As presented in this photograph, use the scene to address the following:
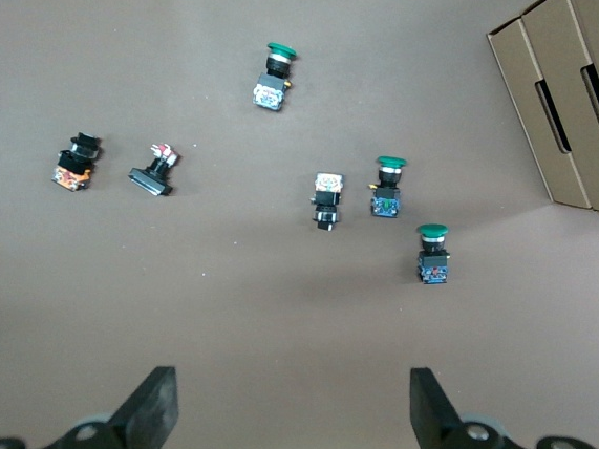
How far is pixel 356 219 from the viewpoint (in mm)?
565

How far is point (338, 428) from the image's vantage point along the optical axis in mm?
624

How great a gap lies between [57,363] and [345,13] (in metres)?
0.66

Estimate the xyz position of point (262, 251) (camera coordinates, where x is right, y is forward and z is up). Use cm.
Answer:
(-5.2, 58.2, -3.8)

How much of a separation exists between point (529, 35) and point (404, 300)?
36.4cm

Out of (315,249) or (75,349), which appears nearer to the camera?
(315,249)

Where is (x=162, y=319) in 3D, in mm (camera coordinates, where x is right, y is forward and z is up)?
(-205, 611, -142)

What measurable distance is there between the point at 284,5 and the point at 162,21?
16.2cm

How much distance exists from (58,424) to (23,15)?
606mm

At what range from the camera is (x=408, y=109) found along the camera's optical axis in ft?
1.75

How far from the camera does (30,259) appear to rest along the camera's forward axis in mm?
607

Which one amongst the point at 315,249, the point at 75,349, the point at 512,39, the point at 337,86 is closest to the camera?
the point at 512,39

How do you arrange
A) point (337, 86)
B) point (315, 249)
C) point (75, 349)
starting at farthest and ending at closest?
point (75, 349)
point (315, 249)
point (337, 86)

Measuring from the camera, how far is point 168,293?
23.74 inches

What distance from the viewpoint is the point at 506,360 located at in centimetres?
58.6

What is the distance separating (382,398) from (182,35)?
58.9cm

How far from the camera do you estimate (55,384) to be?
25.30 inches

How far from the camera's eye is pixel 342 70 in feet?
1.74

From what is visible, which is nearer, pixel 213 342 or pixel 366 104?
pixel 366 104

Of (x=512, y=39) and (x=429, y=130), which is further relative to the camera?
(x=429, y=130)

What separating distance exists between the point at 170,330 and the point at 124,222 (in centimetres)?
17.4

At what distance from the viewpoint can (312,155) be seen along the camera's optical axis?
55.4 centimetres

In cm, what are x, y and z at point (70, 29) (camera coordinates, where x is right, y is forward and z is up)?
(-30.3, 54.6, 25.8)
